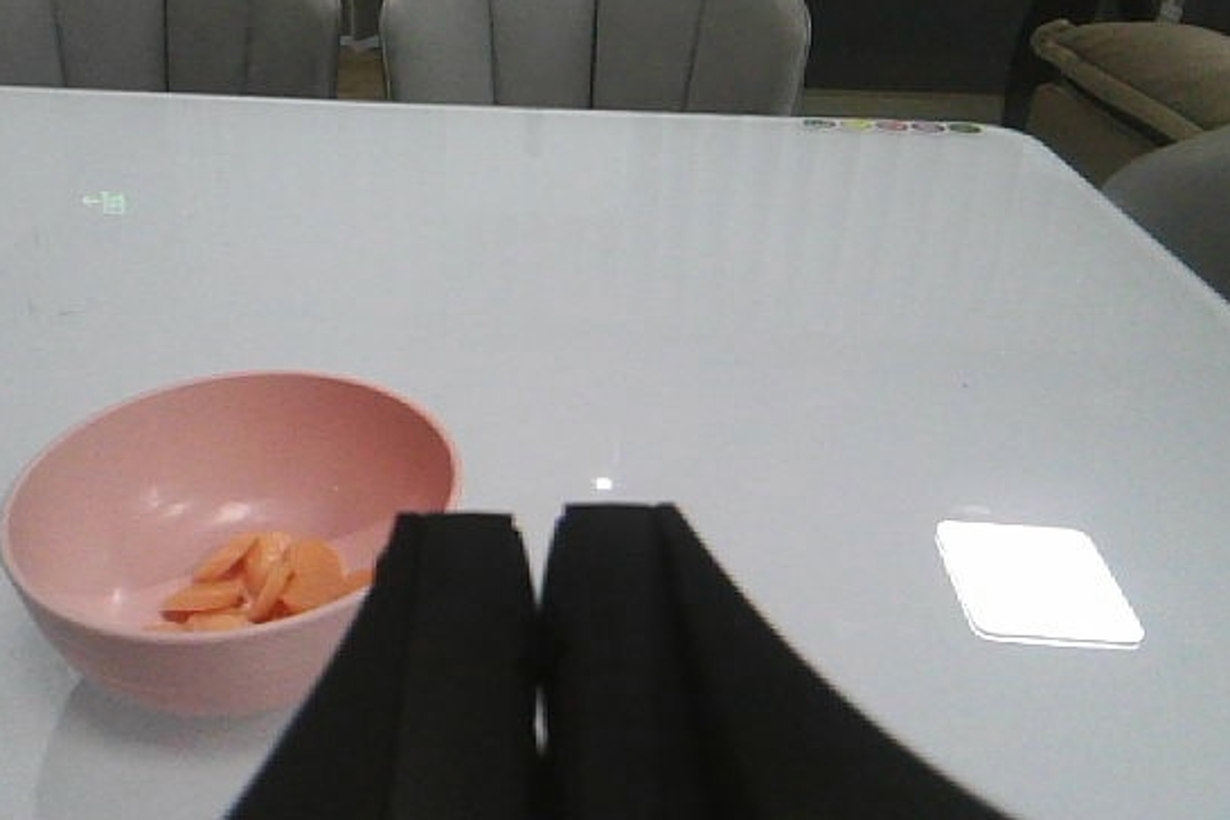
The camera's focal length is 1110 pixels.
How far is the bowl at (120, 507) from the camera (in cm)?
36.6
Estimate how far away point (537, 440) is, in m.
0.47
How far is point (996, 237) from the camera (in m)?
0.70
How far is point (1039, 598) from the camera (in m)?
0.39
